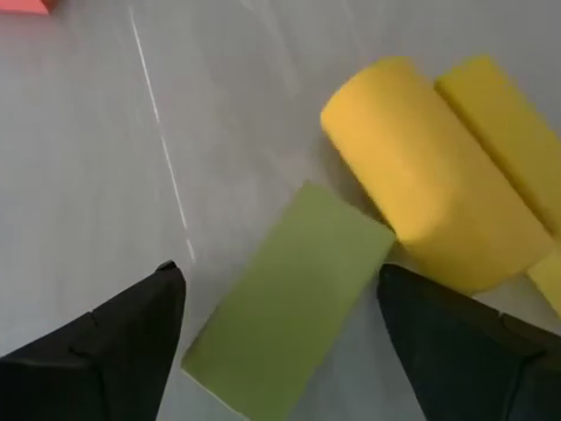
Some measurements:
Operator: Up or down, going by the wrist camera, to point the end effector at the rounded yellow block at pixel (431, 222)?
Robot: Up.
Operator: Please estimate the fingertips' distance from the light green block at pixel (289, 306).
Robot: 14 mm from the fingertips.
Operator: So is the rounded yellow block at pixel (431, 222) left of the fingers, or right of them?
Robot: I'd say right.
